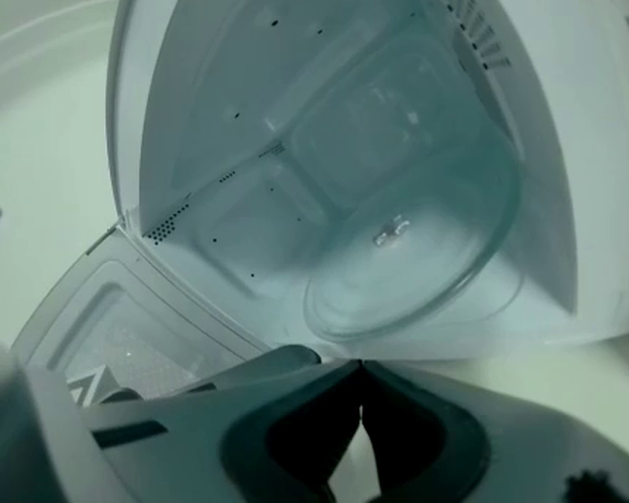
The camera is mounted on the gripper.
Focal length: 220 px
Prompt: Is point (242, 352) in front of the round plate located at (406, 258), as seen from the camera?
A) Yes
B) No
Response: B

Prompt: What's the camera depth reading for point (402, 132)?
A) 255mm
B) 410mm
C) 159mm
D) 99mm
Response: A

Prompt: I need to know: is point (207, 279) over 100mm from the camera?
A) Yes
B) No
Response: A

